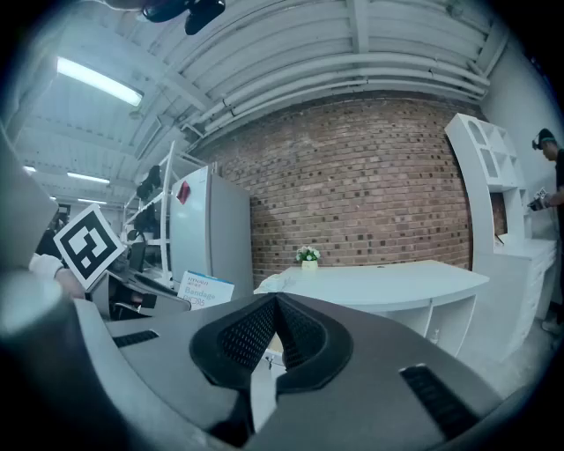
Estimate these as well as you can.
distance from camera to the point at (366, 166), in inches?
Approximately 37.0 in.

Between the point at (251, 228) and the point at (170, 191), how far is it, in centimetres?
Best guess: 86.8 cm.

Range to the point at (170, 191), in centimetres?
It's 101.2 cm away.

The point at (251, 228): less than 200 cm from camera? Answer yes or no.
yes

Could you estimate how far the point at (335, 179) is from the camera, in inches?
40.5 in or so.

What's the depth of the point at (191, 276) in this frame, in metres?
Roughly 0.188 m from the viewpoint.

